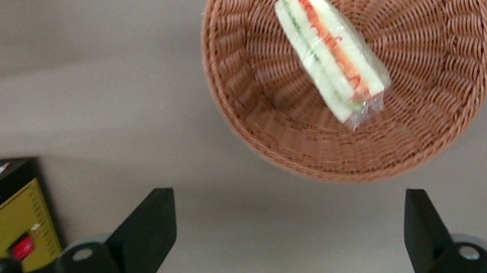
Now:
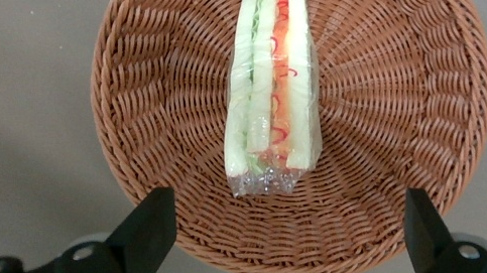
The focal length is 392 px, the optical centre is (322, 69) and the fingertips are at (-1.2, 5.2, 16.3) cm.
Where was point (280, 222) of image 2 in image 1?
[395, 131]
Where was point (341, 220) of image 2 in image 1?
[433, 105]
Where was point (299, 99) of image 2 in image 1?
[353, 52]
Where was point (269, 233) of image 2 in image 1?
[392, 141]
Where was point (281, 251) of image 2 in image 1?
[407, 147]
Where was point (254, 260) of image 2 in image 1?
[393, 163]
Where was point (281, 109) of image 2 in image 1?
[346, 65]
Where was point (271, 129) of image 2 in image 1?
[349, 81]
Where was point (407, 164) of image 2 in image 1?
[454, 41]
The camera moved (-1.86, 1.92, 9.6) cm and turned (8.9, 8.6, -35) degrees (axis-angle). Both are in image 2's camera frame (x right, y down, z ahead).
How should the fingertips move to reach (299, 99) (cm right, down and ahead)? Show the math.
Same point in image 1: (353, 52)
Lens distortion: small
With the camera's turn undone = (353, 52) rotated by (-8.9, -8.6, 35) degrees = (284, 113)
Disparity in x = 284 - 299 = -15 px
Pixels from centre = 284 - 322 = -38 px
Depth = (focal length * move right - pixels from centre * move ahead) / disparity = (392 * (-1.86) - (-38) * 9.6) / (-15) = (-729.12 - (-364.8)) / (-15) = -364.32 / (-15) = 24.3 cm
Right of the camera = (x - centre x) * depth / focal length = (299 - 322) * 24.3 / 392 = -1.4 cm
Down from the camera = (y - centre y) * depth / focal length = (99 - 69) * 24.3 / 392 = 1.9 cm
Offset = (right, down, depth) - fingertips = (-1.4, 1.9, 24.3) - (-1.2, 5.2, 16.3) = (-0.2, -3.3, 8.0) cm
Between the fingers? no
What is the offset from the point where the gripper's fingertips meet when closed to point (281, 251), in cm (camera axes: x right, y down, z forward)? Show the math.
Same point in image 1: (407, 147)
Lens distortion: small
With the camera's turn undone = (407, 147) rotated by (-8.9, -8.6, 35) degrees = (273, 227)
Disparity in y = 227 - 251 = -24 px
Pixels from centre = 227 - 69 = 158 px
Depth = (focal length * move down - pixels from centre * move ahead) / disparity = (392 * 1.92 - 158 * 9.6) / (-24) = (752.64 - 1516.8) / (-24) = -764.16 / (-24) = 31.8 cm
Right of the camera = (x - centre x) * depth / focal length = (281 - 322) * 31.8 / 392 = -3.3 cm
Down from the camera = (y - centre y) * depth / focal length = (251 - 69) * 31.8 / 392 = 14.8 cm
Offset = (right, down, depth) - fingertips = (-3.3, 14.8, 31.8) - (-1.2, 5.2, 16.3) = (-2.1, 9.6, 15.5) cm
Between the fingers? no
